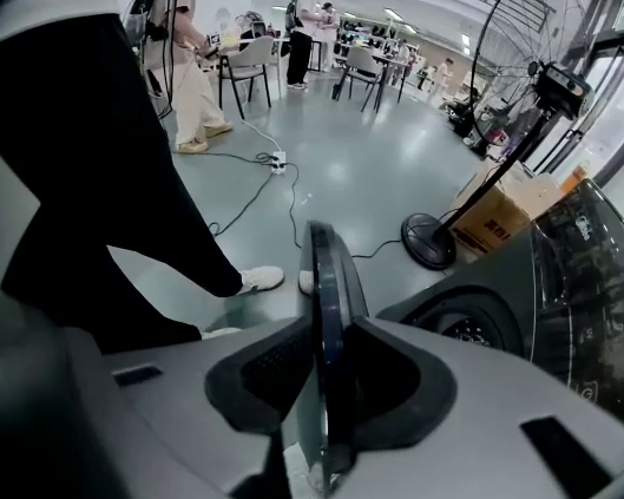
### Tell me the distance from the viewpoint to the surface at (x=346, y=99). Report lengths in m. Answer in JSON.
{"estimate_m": 2.019}

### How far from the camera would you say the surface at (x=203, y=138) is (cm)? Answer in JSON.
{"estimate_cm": 123.1}

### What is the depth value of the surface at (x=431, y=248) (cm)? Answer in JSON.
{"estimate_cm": 94.1}

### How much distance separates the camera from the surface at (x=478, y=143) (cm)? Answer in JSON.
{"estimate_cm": 179.6}

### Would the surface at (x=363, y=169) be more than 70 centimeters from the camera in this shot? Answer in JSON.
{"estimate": true}

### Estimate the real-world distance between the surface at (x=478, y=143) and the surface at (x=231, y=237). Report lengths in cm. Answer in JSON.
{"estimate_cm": 350.0}

